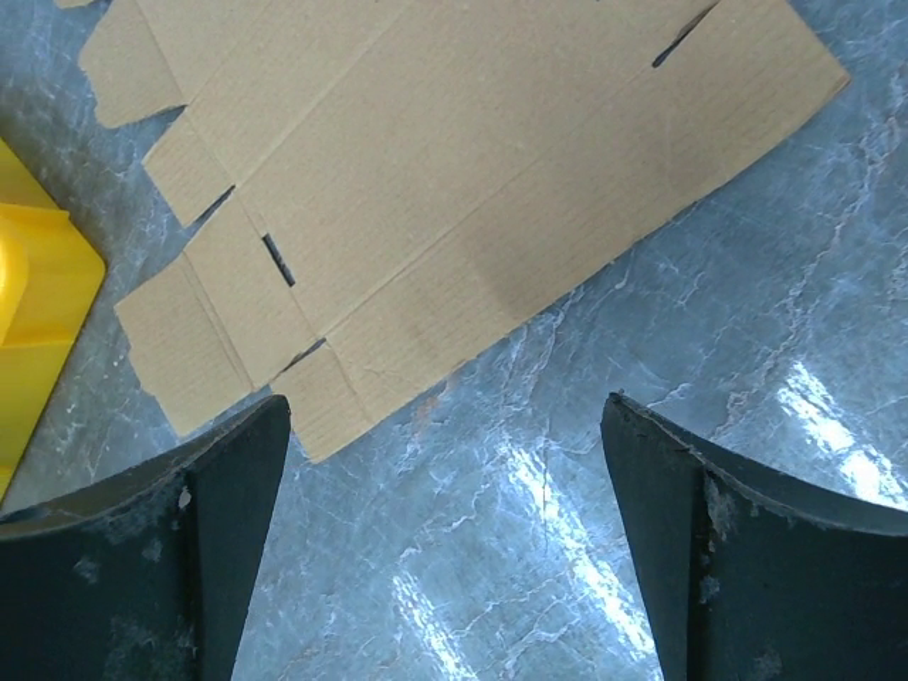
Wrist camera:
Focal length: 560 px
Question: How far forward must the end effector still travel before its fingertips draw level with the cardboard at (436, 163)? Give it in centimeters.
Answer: ~12.2 cm

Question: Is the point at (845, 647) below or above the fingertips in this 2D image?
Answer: below

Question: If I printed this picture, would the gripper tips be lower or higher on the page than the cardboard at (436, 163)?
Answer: lower

